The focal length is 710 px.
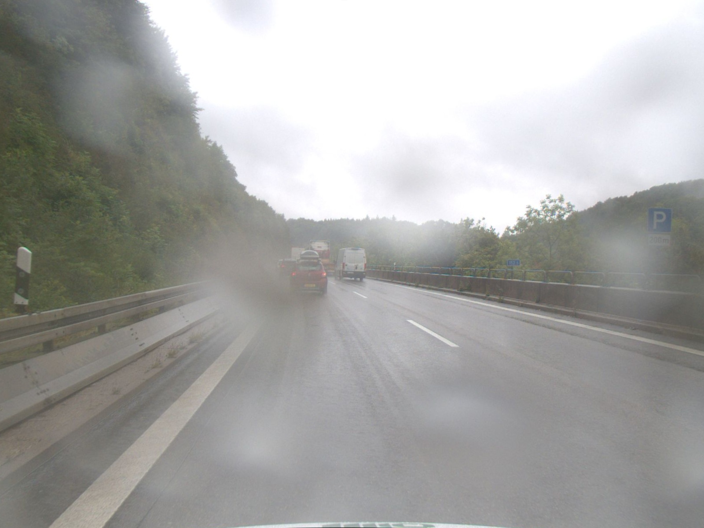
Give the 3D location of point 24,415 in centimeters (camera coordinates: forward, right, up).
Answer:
(684, -317, -140)

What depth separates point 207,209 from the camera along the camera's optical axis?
61.3 meters

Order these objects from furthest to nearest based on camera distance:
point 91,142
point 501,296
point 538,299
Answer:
point 91,142 > point 501,296 > point 538,299

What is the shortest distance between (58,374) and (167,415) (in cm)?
121

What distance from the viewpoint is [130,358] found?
982cm

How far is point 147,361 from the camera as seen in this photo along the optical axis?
10075mm

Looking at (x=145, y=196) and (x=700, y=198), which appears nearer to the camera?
(x=700, y=198)

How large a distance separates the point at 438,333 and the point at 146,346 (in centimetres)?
684

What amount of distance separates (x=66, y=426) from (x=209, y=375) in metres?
3.39

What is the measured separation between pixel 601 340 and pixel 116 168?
23.3 m

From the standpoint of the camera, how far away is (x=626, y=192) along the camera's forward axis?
17.6 meters

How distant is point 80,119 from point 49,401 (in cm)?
2902

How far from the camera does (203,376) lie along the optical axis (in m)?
9.49

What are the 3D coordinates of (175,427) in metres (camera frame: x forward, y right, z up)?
(6.51, -1.62, -1.43)

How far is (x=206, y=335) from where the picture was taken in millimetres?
13249

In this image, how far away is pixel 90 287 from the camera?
48.2 feet

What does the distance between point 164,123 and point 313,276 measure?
152ft

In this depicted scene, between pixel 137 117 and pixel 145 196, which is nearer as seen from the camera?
pixel 145 196

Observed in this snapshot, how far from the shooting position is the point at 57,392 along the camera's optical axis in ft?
23.1

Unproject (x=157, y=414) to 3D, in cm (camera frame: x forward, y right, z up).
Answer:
(699, -192, -142)

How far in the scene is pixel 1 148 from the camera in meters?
19.0

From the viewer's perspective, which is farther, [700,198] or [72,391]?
[700,198]

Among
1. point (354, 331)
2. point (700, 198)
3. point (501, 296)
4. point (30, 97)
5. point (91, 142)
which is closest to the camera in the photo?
point (354, 331)
